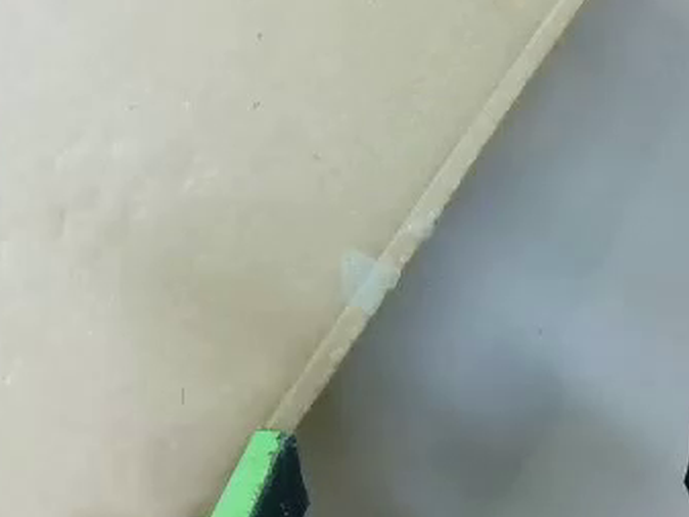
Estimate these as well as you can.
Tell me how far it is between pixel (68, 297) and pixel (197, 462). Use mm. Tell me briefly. 42 millimeters
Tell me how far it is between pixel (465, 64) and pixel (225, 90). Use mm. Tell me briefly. 52 millimeters
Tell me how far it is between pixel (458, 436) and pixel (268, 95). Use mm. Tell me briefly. 154 millimeters
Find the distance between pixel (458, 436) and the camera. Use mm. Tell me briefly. 254 millimeters, roughly.
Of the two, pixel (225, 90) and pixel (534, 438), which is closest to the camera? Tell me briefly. Pixel (225, 90), it seems.
